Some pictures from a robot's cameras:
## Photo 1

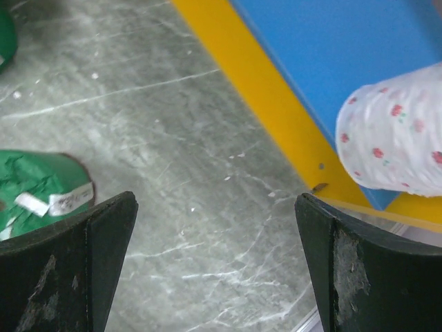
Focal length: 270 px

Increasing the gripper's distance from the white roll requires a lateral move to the left.
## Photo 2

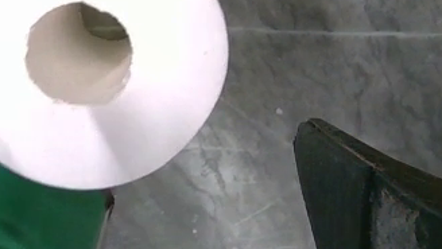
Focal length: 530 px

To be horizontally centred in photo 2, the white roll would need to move right.
